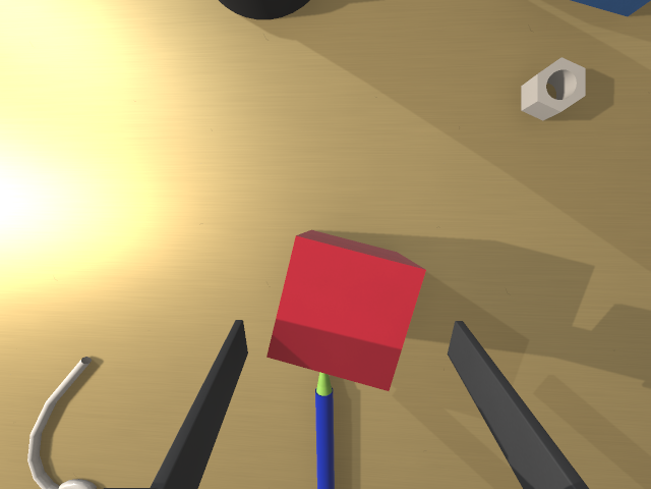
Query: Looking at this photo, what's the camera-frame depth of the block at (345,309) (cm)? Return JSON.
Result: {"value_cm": 11.8}
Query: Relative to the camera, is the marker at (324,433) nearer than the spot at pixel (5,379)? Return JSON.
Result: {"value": true}
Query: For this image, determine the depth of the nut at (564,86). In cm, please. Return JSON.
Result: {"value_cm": 15.2}
